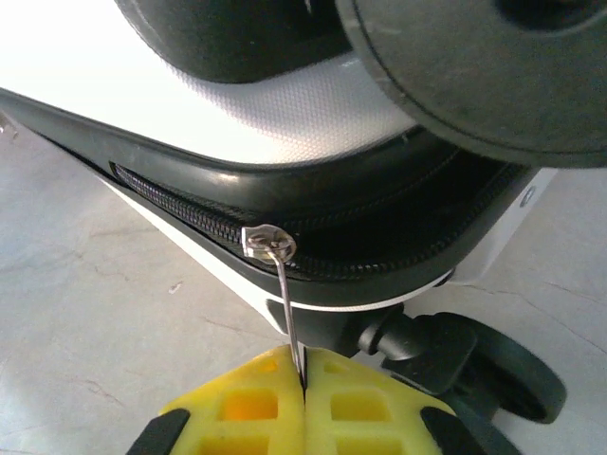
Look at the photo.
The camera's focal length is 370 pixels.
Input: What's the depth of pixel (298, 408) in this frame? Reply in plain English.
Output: In camera coordinates, pixel (298, 408) has a depth of 6.4 cm.
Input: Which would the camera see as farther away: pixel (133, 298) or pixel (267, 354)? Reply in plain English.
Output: Seen from the camera, of pixel (133, 298) and pixel (267, 354) the further one is pixel (133, 298).
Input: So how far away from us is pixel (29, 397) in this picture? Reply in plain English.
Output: Looking through the camera, pixel (29, 397) is about 22.1 cm away.
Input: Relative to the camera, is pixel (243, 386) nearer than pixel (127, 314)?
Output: yes
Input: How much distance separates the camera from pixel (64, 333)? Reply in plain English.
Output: The distance between the camera and pixel (64, 333) comes out to 24.1 cm.
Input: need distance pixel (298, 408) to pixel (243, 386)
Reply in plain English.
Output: The distance from pixel (298, 408) to pixel (243, 386) is 1.3 cm.
